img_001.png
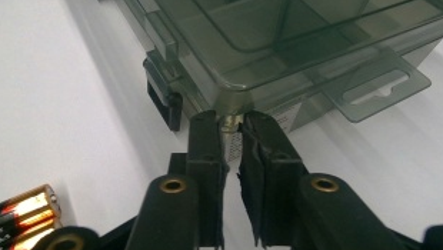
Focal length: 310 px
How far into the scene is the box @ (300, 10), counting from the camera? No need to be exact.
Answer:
5 inches
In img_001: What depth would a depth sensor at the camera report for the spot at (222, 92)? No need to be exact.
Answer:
3 inches
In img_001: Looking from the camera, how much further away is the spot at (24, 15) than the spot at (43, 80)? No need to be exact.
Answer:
1 inch
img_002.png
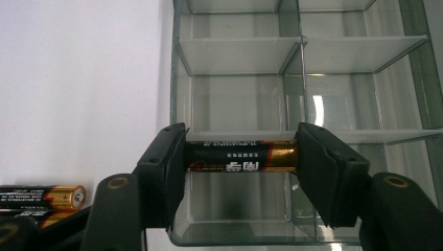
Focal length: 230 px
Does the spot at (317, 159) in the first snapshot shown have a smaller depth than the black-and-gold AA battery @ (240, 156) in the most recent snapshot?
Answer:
no
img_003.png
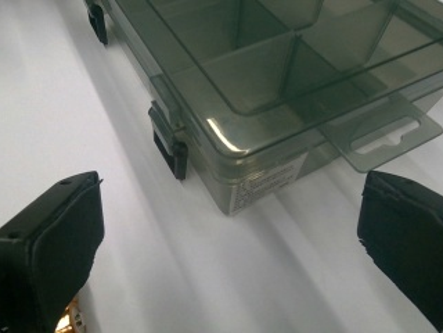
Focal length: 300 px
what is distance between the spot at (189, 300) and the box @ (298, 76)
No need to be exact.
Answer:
4 inches
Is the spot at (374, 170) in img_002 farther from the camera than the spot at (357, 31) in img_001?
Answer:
yes
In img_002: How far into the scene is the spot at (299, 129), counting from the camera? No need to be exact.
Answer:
3 inches
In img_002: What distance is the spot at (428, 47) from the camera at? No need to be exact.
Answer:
4 inches
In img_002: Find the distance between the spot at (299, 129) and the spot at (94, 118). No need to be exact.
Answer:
5 inches
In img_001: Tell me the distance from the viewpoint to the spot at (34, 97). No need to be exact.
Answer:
6 inches
